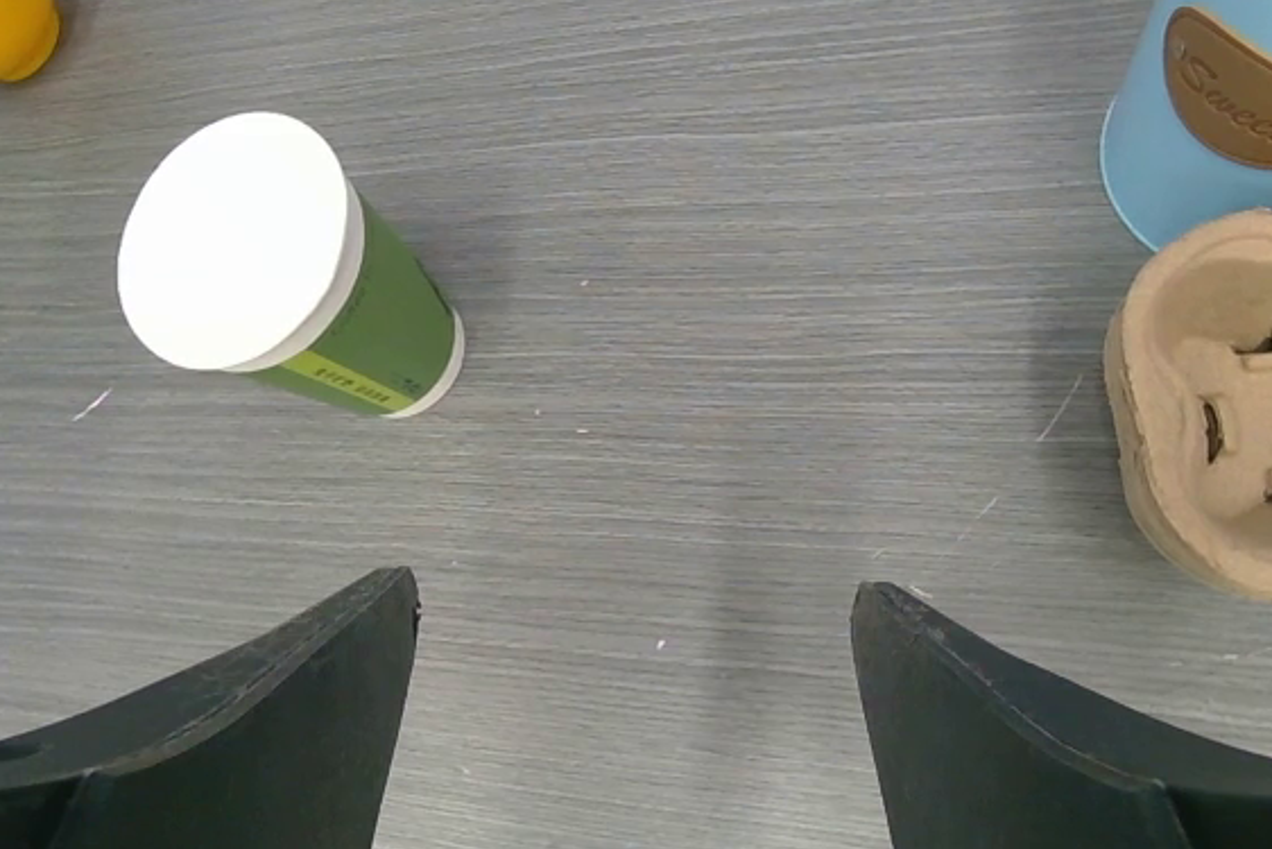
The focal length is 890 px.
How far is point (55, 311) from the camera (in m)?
0.448
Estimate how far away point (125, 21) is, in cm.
47.6
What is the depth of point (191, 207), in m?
0.294
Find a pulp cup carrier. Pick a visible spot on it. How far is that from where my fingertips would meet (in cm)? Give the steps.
Where the fingertips would meet: pixel (629, 601), depth ≈ 14.9 cm
Pulp cup carrier: pixel (1255, 417), depth ≈ 26.8 cm
Forward = object depth - fingertip depth = 26.8 - 14.9 = 11.9 cm
Right of the fingertips ≈ 18.8 cm
Down from the fingertips ≈ -4.1 cm
Total distance = √(forward² + right² + down²) = √(11.9² + 18.8² + (-4.1)²) = 22.6 cm
